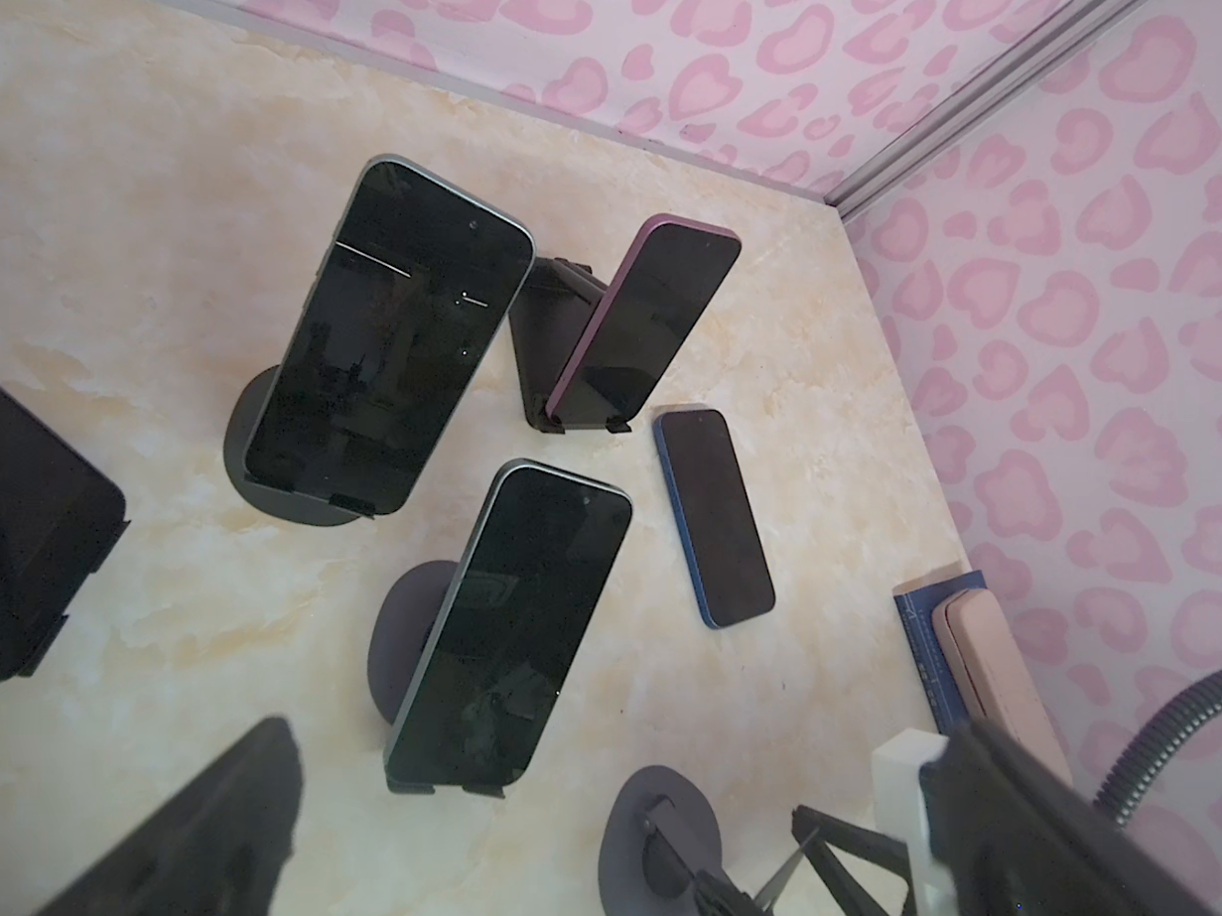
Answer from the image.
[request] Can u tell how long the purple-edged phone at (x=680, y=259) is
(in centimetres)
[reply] 14.7 centimetres
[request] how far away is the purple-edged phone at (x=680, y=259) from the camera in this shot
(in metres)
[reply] 0.367 metres
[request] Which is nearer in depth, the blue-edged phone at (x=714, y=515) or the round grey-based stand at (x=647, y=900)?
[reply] The round grey-based stand
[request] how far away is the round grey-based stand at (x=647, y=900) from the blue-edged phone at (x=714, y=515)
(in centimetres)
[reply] 21.9 centimetres
